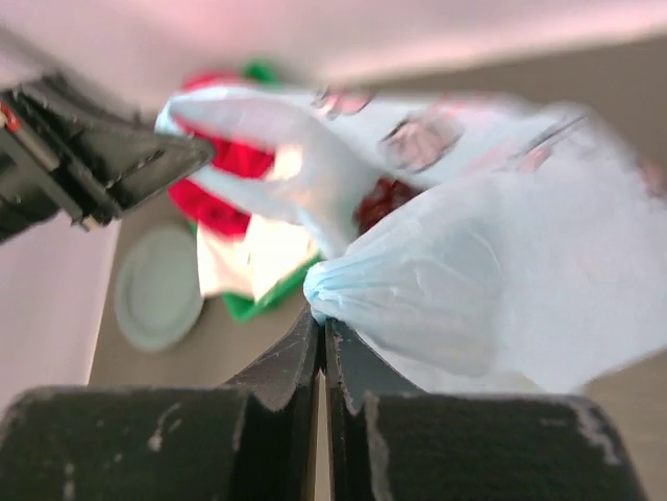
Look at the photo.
The depth of the point at x=179, y=327 is 70 centimetres.
The estimated depth of the point at x=470, y=82 from the camera is 60 centimetres.
Ranking the point at x=31, y=199 and the point at x=626, y=414 by depth, the farther comes out as the point at x=626, y=414.
For the point at x=300, y=342 versus the point at x=38, y=116, closer to the camera is the point at x=300, y=342.
